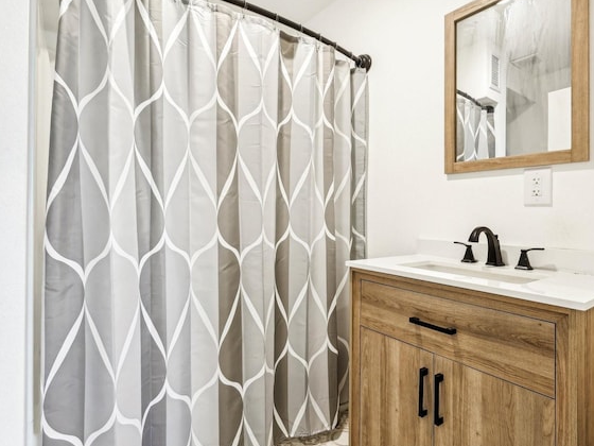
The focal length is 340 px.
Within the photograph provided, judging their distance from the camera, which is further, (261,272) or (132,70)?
(261,272)

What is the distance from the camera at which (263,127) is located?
1.45 meters

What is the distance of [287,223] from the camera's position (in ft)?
5.16

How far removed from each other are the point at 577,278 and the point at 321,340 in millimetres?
1051

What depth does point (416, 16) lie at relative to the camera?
5.28 feet

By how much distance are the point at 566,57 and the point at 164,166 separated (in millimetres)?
1452

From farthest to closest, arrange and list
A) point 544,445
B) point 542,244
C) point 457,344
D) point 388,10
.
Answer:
point 388,10, point 542,244, point 457,344, point 544,445

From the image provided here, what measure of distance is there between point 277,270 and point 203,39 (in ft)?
3.22

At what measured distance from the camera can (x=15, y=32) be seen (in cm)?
60

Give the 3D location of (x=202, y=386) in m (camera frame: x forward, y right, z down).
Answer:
(1.29, -0.35, 0.61)

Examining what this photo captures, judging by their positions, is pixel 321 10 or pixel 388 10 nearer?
pixel 388 10

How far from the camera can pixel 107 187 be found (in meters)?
1.13

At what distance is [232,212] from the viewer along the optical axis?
53.9 inches

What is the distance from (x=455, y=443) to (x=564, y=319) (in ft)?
1.70

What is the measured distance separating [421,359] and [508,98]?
40.8 inches

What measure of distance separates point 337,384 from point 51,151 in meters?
1.57

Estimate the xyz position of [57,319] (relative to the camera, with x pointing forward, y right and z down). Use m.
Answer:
(1.05, -0.71, 0.29)

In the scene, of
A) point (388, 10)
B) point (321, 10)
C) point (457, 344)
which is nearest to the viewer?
point (457, 344)

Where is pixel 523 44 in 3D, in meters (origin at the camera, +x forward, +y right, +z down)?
(1.25, 0.86, -0.68)

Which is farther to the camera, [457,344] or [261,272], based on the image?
[261,272]

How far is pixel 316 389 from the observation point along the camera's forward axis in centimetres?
165

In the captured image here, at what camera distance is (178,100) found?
4.15 ft

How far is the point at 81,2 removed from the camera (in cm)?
108
